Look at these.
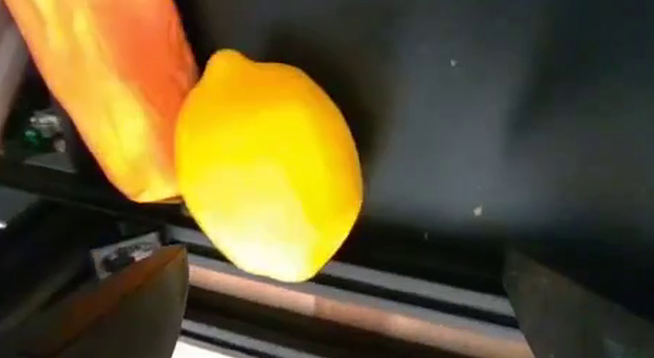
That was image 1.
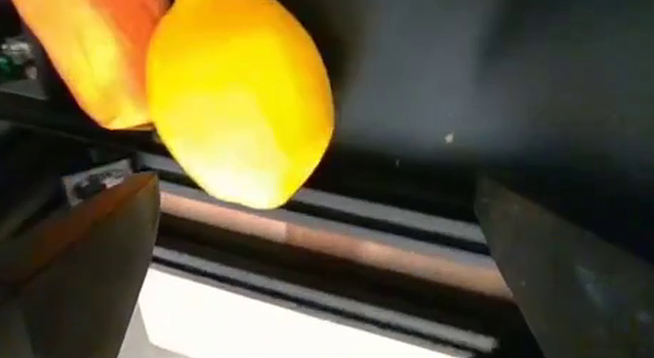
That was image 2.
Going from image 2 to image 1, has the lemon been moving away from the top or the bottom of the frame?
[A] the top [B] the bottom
[A]
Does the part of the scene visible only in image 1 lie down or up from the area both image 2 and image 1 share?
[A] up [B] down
[A]
